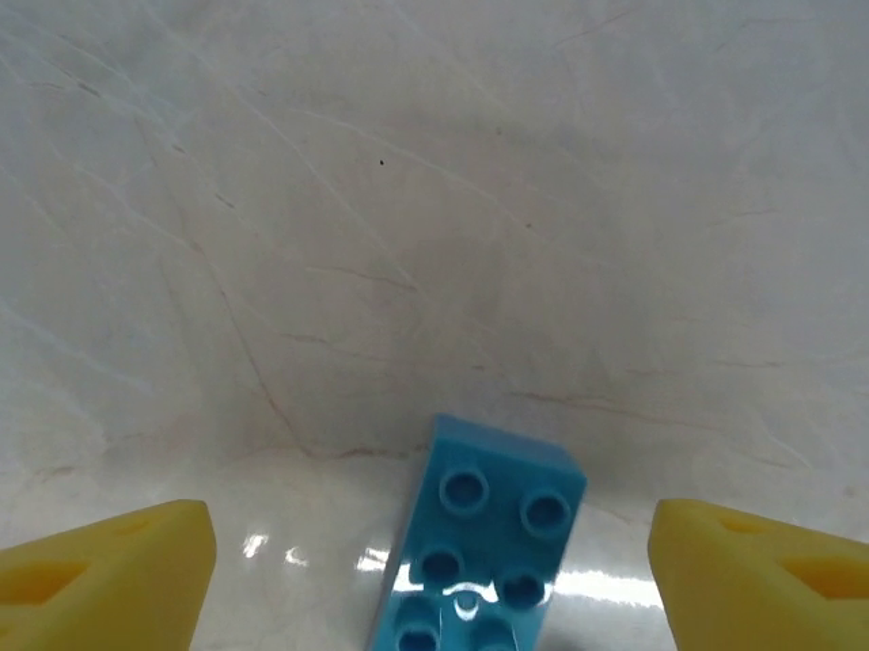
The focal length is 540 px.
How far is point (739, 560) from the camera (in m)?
0.068
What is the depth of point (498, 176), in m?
0.119
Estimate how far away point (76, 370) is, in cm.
12.4
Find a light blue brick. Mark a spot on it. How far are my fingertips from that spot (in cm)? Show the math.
Where the fingertips would meet: pixel (431, 528), depth ~ 9.3 cm
Light blue brick: pixel (482, 535), depth ~ 10.4 cm
Forward = object depth - fingertip depth = 10.4 - 9.3 = 1.1 cm
Right of the fingertips ~ 1.0 cm
Down from the fingertips ~ 0.6 cm
Total distance = sqrt(forward**2 + right**2 + down**2) = sqrt(1.1**2 + 1.0**2 + 0.6**2) = 1.6 cm
